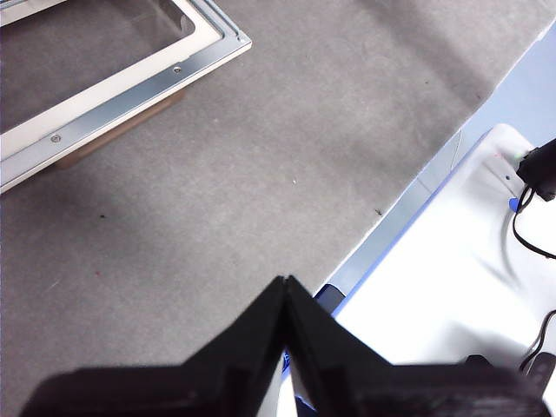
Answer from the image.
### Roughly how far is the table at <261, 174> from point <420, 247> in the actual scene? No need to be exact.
19 cm or so.

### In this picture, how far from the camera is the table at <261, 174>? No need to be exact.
Roughly 40 cm.

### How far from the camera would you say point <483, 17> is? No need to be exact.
Roughly 59 cm.

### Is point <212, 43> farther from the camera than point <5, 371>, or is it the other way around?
Point <212, 43> is deeper.

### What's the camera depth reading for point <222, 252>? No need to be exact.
It's about 36 cm away.

